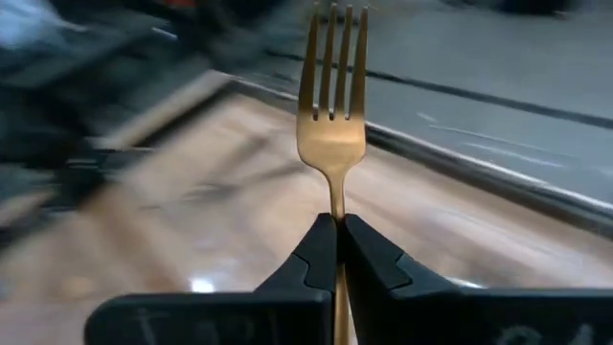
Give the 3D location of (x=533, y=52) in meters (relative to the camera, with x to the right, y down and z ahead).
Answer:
(1.413, -0.765, 1.968)

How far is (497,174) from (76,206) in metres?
0.68

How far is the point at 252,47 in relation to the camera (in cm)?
296.4

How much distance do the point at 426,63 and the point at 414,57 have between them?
0.13m

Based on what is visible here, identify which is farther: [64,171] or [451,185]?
[64,171]

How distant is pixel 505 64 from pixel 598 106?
0.59m

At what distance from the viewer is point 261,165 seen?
501 millimetres

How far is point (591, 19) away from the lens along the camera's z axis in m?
2.04

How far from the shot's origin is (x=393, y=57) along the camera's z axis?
2372mm

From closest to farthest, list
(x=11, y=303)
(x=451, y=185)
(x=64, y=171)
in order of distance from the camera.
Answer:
(x=451, y=185) < (x=11, y=303) < (x=64, y=171)

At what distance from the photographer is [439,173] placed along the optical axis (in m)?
0.39

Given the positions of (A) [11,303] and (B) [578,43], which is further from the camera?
(B) [578,43]

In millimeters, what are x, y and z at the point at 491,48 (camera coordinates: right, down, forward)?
(1231, -846, 2113)

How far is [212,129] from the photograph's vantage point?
0.62 metres

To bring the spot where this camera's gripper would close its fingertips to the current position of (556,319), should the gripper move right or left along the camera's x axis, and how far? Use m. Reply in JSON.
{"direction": "right", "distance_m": 0.017}

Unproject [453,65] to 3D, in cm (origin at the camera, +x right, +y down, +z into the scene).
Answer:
(95.2, -71.6, 208.4)

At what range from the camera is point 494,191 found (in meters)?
0.35

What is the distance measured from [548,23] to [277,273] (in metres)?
2.86

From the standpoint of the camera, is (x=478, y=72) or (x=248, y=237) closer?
(x=248, y=237)

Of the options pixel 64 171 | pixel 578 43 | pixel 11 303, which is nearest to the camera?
pixel 11 303

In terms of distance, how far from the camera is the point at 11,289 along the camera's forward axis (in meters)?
0.45

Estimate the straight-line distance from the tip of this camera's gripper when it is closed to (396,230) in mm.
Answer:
264

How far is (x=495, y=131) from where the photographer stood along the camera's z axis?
5.352ft

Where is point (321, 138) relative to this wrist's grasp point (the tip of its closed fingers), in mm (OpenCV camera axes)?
(-7, -31, 10)

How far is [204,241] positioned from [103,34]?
80.1 cm

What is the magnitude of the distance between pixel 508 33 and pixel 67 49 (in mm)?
2555

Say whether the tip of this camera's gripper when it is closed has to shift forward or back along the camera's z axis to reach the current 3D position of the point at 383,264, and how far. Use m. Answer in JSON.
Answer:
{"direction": "back", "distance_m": 0.041}
